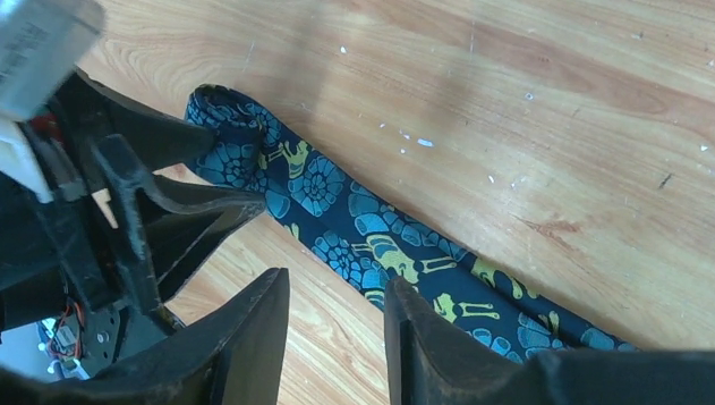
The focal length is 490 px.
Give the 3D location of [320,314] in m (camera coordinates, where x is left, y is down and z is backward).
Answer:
(0.023, 0.069, -0.298)

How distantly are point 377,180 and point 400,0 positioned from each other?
3.59 inches

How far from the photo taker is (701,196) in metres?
0.19

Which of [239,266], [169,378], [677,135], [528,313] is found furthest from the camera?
[239,266]

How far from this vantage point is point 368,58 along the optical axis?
259 mm

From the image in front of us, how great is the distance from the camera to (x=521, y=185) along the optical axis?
22.3 centimetres

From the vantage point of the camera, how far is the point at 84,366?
0.46 meters

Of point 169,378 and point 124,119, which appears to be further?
point 124,119

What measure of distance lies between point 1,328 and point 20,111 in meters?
0.37

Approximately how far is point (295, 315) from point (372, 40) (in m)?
0.17

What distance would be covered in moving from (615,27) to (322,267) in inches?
7.53

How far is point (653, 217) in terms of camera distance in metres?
0.20

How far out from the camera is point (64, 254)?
0.18 meters

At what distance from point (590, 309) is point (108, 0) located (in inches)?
15.62

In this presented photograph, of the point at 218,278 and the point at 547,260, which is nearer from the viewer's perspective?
the point at 547,260

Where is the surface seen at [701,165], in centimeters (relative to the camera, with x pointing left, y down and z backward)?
(-13.1, -1.4, -18.5)

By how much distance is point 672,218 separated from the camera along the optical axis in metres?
0.19

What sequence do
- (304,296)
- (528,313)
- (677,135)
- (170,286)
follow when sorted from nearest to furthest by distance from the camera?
(677,135), (528,313), (170,286), (304,296)

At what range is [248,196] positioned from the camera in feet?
0.83

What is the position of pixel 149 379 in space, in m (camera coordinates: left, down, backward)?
(0.029, 0.025, -0.067)

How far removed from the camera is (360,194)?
255 millimetres

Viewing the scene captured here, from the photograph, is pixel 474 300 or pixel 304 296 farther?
pixel 304 296

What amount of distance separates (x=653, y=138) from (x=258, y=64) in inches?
8.54
